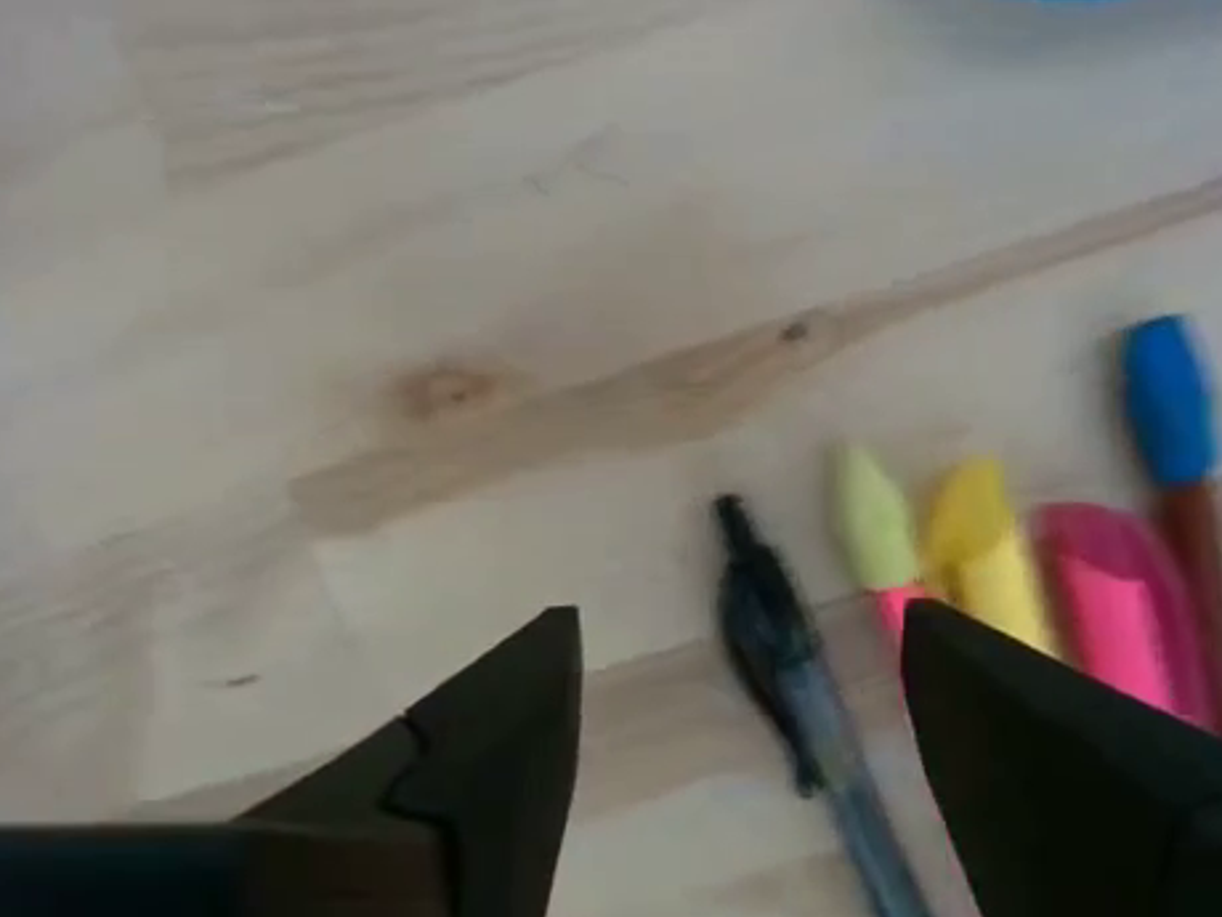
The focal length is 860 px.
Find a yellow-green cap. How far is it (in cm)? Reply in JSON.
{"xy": [875, 514], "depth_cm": 15.0}
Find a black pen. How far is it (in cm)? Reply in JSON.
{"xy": [835, 750], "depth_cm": 15.6}
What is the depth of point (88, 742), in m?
0.164
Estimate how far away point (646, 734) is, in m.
0.160
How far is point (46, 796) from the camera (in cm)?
16.6
